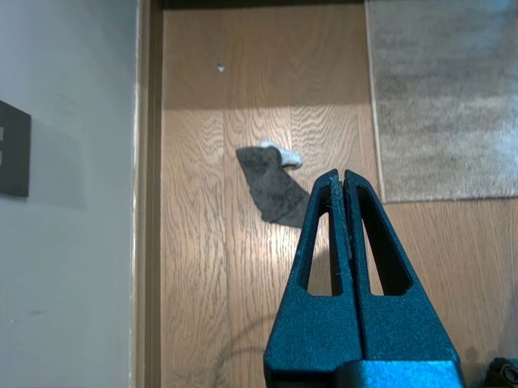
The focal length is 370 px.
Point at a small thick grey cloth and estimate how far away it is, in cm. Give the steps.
Position in the image: (280, 197)
Endpoints: (257, 147), (294, 226)
Size in pixels = √((294 − 257)² + (226 − 147)²) = 87 px
True size ≈ 15.4 cm
Distance from the camera = focal length × true size / size in pixels = 370 × 15.4 / 87 = 65.5 cm
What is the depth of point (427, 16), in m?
0.71
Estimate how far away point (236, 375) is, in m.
0.63
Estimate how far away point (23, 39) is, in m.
0.36
